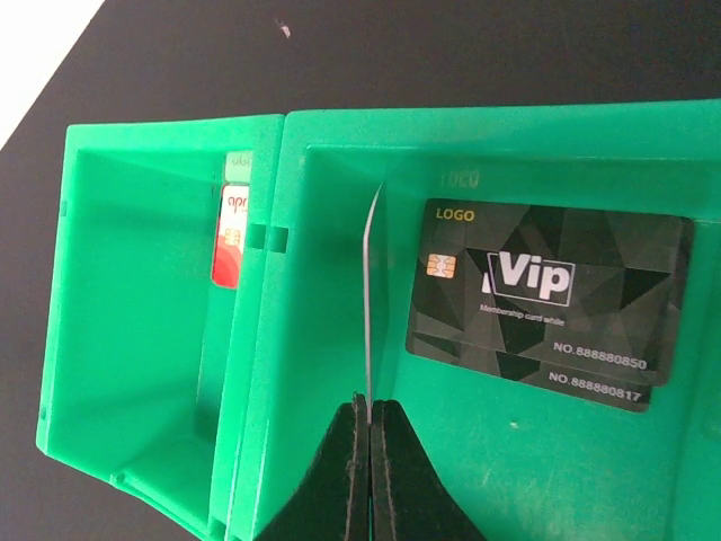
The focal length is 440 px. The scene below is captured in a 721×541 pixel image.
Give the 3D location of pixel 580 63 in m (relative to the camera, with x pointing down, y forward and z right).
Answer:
(-0.074, 0.155, 0.080)

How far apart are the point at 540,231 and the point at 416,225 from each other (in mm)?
46

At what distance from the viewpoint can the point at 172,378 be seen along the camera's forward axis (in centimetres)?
23.6

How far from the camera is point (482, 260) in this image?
6.50 inches

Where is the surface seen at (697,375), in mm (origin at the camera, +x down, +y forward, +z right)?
(31, 131, 102)

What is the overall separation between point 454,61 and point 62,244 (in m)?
0.180

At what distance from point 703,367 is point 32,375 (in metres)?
0.443

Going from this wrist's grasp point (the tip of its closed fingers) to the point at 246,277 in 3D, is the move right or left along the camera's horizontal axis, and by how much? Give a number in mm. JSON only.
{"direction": "left", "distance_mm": 34}

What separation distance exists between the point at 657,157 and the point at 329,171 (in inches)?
3.03

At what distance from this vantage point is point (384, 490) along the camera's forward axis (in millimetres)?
64

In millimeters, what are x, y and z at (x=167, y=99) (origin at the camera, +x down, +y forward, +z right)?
(-109, 277, -119)

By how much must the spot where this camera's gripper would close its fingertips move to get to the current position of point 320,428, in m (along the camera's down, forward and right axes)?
(0.018, 0.048, -0.014)

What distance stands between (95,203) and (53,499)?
283 mm

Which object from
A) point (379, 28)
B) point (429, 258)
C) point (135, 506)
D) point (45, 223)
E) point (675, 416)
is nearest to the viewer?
point (675, 416)

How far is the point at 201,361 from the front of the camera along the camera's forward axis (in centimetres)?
24.8

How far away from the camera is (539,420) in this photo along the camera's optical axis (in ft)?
0.515

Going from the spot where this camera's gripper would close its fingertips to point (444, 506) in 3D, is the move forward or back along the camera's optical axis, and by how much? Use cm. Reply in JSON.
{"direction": "back", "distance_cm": 4.0}

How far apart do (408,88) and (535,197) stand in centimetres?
7.6

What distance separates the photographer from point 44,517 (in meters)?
0.344

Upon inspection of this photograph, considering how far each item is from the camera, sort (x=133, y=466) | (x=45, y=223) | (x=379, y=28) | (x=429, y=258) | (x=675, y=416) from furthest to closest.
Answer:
(x=45, y=223) → (x=133, y=466) → (x=379, y=28) → (x=429, y=258) → (x=675, y=416)

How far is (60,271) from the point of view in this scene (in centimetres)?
18.4

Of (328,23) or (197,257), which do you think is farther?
(197,257)

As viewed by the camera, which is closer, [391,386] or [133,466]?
[391,386]

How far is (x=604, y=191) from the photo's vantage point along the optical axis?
139 mm

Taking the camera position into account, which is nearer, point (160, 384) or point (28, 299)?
point (160, 384)

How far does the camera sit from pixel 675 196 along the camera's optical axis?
0.421 feet

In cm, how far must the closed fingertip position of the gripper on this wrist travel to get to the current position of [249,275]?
5.5
